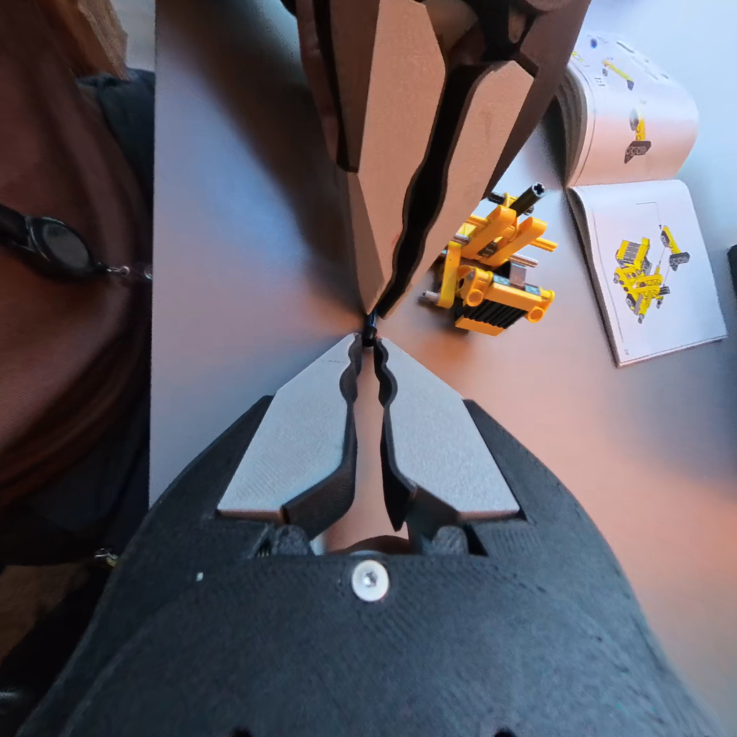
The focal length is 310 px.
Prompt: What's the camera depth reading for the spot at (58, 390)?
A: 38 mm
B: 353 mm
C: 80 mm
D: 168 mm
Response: D

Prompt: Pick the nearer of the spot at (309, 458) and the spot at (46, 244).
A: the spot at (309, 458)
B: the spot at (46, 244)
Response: A

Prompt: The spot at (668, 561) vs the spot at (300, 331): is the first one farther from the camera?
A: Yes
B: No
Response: A

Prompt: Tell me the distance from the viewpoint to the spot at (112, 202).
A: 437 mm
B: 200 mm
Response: B

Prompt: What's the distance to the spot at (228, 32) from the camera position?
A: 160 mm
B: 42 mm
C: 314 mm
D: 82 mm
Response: A

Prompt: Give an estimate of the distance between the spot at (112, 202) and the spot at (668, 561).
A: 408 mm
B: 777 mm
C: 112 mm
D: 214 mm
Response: A

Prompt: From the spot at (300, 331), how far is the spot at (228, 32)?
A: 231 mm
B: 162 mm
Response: B

